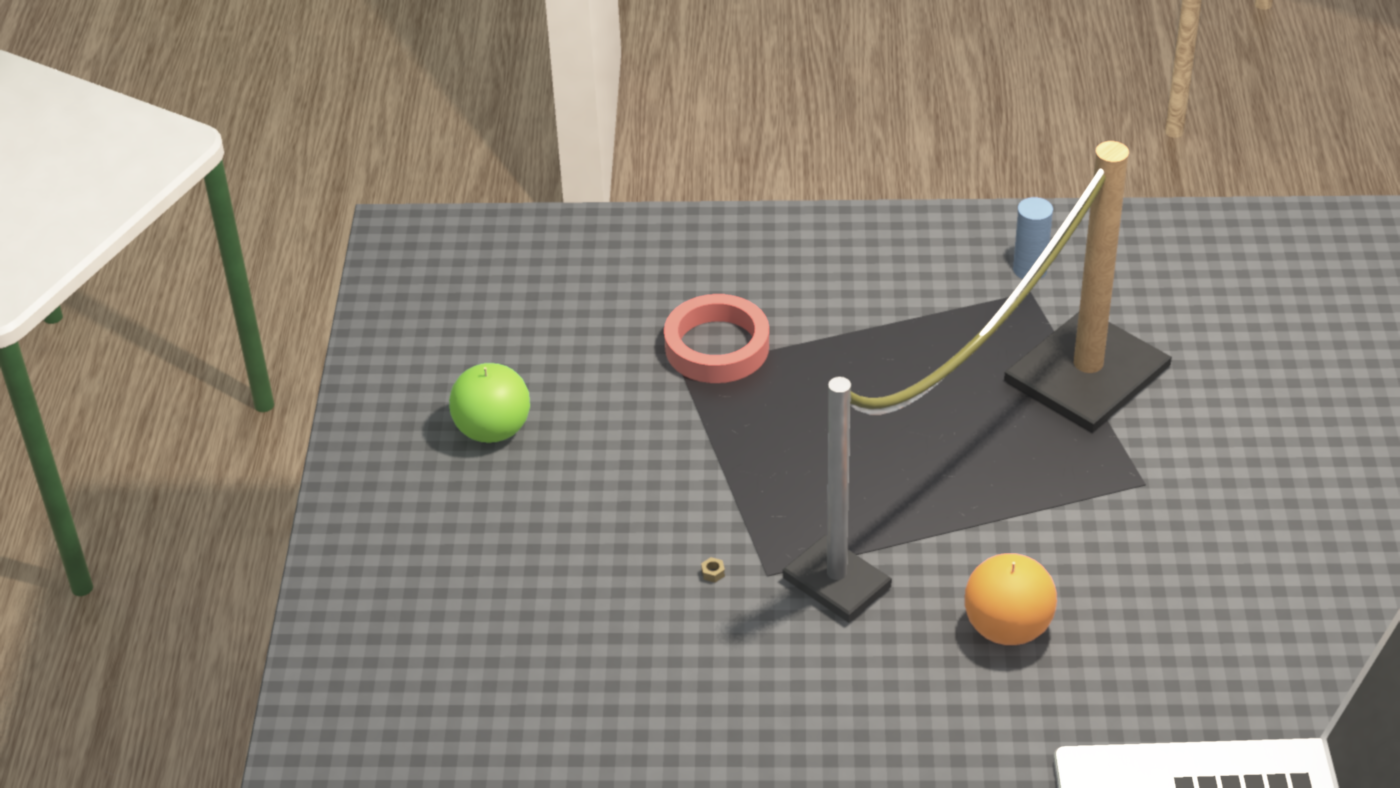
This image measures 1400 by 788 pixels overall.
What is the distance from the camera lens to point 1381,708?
1.896 m

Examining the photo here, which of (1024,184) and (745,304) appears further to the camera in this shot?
(1024,184)

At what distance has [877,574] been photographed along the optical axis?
7.020 ft

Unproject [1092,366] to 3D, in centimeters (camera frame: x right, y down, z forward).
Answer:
(37.6, -2.6, 231.1)

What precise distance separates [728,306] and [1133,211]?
0.453 meters

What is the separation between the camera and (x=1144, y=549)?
2.173m

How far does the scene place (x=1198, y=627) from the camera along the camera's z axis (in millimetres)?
2106

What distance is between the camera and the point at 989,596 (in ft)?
6.745

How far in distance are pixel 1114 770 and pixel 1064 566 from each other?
0.237m

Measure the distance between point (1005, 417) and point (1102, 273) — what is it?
0.171 m

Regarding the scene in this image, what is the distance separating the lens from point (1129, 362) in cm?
232.6

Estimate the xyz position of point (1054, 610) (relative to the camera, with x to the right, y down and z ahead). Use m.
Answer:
(0.305, 0.186, 2.074)

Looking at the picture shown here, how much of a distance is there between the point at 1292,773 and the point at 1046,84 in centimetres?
197.6

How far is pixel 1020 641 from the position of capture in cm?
207.0

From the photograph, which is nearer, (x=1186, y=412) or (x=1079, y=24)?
(x=1186, y=412)

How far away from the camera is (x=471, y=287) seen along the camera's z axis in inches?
96.79

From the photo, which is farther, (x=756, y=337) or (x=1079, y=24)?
(x=1079, y=24)
